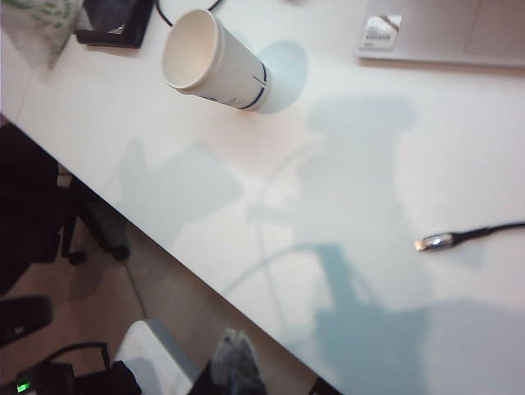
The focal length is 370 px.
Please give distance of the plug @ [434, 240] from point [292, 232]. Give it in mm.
125

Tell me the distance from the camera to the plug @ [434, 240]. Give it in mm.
273

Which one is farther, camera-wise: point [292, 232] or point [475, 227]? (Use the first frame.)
point [292, 232]

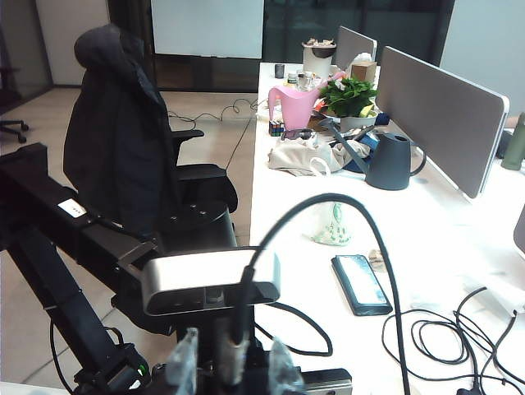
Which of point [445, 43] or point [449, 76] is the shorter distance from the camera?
point [449, 76]

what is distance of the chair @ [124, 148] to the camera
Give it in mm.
1477

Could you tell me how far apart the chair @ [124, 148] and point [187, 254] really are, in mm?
1391

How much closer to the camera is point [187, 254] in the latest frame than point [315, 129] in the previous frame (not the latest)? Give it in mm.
145

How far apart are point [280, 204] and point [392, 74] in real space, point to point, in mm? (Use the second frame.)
1164

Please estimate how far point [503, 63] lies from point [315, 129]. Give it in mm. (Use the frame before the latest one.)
153

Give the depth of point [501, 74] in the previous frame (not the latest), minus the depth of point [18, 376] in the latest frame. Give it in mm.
-1211

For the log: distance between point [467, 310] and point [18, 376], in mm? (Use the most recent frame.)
1639

